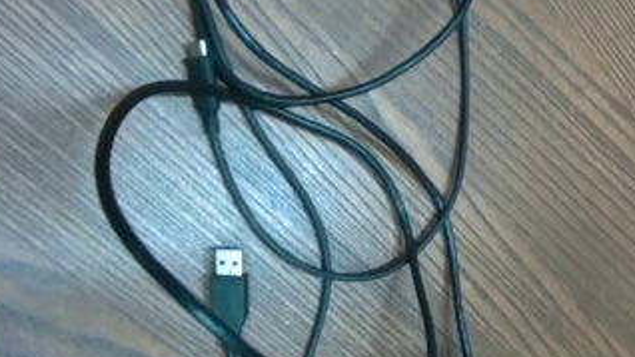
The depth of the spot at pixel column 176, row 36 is 30.8 cm.
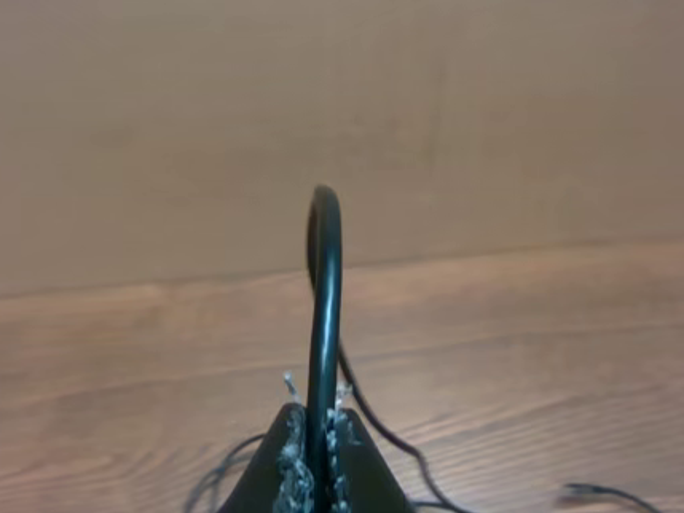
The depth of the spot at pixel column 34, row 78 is 52.5 cm.
